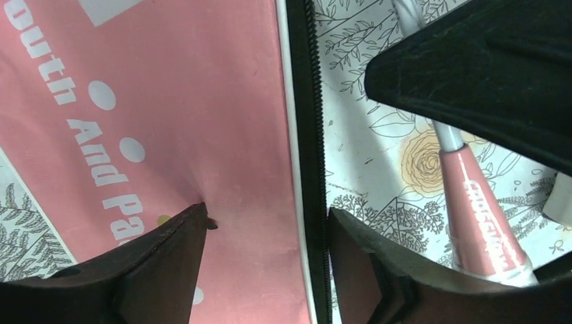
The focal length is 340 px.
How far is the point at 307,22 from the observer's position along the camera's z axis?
0.118 m

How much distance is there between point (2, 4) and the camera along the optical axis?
130mm

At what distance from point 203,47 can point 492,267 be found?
12.8 centimetres

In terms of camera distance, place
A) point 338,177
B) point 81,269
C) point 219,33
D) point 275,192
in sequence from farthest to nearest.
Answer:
point 338,177, point 275,192, point 219,33, point 81,269

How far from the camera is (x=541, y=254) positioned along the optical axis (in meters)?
0.225

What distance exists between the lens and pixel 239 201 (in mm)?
151

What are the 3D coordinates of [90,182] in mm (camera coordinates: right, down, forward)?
(-93, 10, 153)

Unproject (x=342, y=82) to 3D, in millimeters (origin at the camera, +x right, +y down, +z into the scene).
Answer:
(29, -41, 176)

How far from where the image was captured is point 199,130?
141 millimetres

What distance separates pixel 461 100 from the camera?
0.314 ft

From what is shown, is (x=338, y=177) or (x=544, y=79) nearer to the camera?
(x=544, y=79)

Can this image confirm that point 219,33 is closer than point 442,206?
Yes

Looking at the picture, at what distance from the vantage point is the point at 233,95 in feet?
0.443

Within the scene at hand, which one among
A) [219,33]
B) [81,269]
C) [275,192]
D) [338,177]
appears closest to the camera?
[81,269]

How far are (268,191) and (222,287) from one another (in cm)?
6.0

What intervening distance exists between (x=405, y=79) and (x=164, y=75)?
0.091 metres

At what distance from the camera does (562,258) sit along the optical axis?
0.229m

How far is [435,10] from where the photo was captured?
6.89 inches

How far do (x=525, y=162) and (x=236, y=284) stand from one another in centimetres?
18.4

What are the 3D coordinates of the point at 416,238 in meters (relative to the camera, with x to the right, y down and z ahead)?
(0.080, 0.047, 0.207)

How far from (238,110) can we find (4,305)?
0.369 ft

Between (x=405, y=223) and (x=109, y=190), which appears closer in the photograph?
(x=109, y=190)

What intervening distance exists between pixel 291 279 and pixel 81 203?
0.358ft
